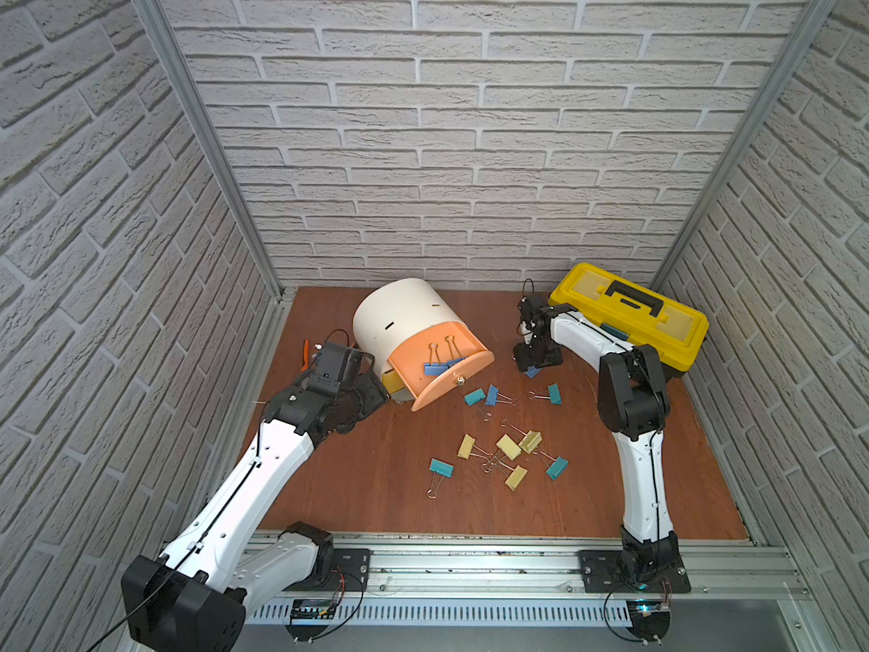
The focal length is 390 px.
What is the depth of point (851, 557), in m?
0.656
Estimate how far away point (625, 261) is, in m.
1.184
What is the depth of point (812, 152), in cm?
72.4
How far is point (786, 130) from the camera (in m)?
0.784
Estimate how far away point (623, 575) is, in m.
0.731
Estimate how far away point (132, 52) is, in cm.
68.9
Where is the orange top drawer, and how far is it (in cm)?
(409, 362), 84.3 cm
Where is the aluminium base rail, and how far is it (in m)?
(487, 567), 0.772 m
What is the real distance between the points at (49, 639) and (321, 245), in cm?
92.2
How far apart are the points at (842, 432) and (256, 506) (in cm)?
91.3
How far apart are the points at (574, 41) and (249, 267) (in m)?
0.956
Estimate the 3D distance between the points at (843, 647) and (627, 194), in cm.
98.4
